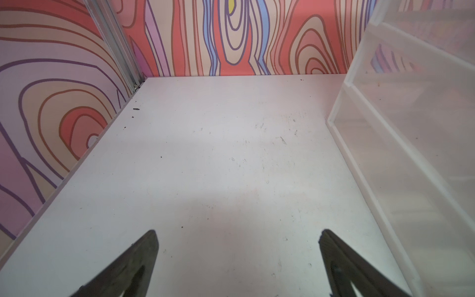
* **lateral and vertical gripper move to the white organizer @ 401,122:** Right by 15.2 centimetres; up by 3.7 centimetres.
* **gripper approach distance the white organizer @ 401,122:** 8.5 centimetres.
